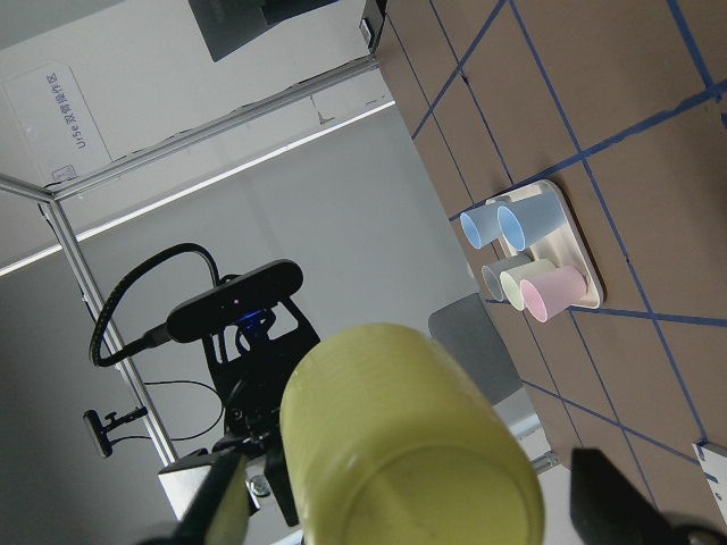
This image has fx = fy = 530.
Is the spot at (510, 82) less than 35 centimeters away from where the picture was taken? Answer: No.
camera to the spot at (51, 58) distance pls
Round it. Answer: 267 centimeters.
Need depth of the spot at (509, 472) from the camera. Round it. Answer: 13 centimeters.
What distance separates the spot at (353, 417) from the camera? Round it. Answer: 13 centimeters.
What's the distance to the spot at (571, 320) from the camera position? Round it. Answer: 97 centimeters.
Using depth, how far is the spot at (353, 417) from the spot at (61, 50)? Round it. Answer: 319 centimeters.
